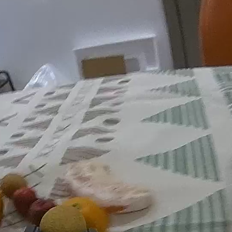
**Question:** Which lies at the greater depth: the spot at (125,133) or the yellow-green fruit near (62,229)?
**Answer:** spot at (125,133)

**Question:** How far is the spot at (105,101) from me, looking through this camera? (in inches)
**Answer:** 16.9

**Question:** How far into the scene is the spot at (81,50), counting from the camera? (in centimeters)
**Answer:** 173.0

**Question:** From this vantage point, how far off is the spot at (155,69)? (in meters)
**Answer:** 1.706

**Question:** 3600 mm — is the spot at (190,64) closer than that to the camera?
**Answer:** Yep

